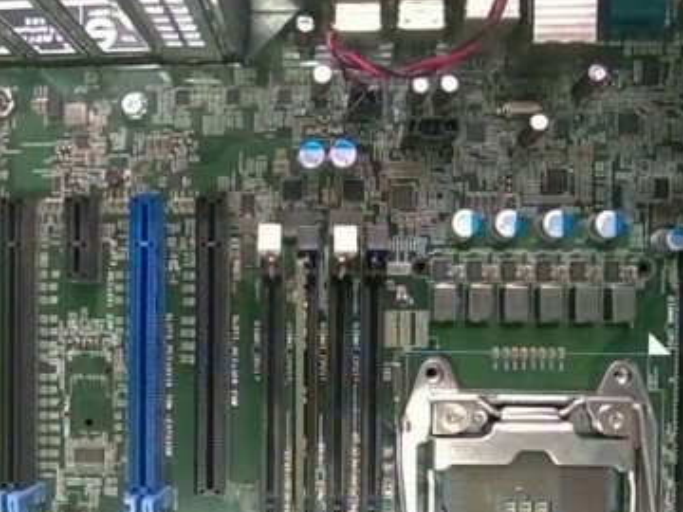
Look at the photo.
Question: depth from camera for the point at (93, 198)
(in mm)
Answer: Maybe 230 millimetres.

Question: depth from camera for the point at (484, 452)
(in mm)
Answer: Maybe 222 millimetres.

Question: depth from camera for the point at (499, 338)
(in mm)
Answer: Maybe 233 millimetres.

